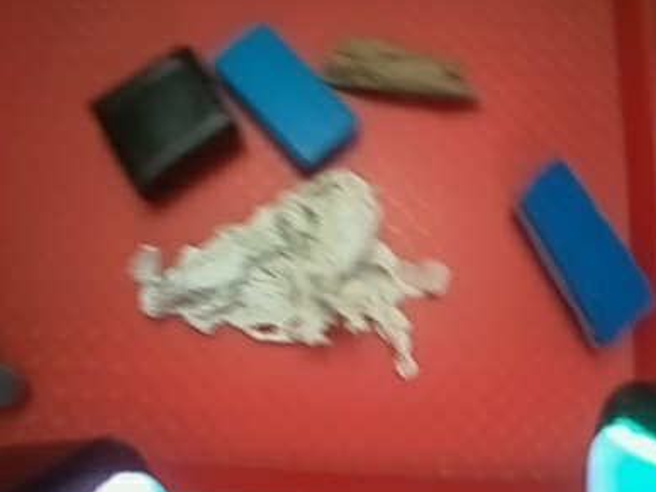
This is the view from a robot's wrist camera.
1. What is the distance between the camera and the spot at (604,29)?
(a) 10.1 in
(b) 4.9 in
a
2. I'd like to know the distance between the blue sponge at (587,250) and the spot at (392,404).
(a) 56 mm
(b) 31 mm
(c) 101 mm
c
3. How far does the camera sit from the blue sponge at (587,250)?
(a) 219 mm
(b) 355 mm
a
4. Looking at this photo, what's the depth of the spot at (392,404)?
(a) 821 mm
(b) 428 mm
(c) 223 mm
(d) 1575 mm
c
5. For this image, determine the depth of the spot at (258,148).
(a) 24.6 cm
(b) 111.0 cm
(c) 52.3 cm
a
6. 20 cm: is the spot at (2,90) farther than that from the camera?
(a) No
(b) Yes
b
